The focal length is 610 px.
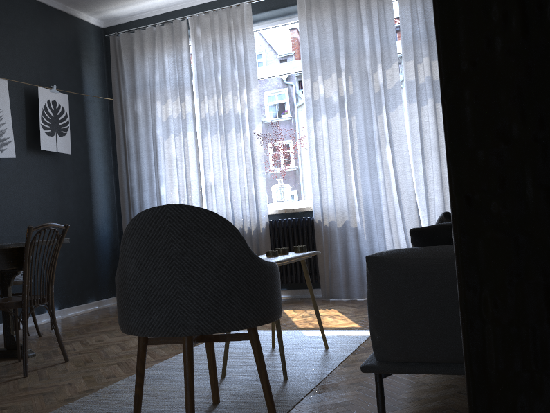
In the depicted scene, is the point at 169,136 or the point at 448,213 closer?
the point at 448,213

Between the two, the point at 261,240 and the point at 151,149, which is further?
the point at 151,149

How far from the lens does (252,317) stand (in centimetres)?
217

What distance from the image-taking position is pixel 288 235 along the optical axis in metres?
5.66

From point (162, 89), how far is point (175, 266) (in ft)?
14.0

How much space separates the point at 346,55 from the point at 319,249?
1708 mm

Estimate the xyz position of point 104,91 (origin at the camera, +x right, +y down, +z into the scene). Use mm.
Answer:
(-1819, -1227, 6457)

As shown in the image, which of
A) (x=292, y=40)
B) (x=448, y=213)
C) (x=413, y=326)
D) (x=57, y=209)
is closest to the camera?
(x=413, y=326)

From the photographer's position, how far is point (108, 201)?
637cm

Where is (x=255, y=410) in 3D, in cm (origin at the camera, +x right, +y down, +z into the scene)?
(-8, 79, 236)

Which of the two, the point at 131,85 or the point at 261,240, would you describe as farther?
the point at 131,85

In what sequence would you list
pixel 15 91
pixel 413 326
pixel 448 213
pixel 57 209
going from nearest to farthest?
pixel 413 326
pixel 448 213
pixel 15 91
pixel 57 209

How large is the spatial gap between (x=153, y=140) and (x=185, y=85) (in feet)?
2.08

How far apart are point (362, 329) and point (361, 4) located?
2904 mm

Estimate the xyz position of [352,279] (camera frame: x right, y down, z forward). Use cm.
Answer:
(67, 64, 538)

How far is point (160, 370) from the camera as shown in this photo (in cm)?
315

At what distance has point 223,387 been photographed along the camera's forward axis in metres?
2.74

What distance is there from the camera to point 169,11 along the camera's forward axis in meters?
6.22

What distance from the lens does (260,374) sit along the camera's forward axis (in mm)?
2273

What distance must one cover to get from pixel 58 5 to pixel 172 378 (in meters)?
4.31

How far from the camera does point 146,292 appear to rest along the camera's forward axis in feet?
6.97

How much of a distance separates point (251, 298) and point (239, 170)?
363cm

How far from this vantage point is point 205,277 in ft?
6.87
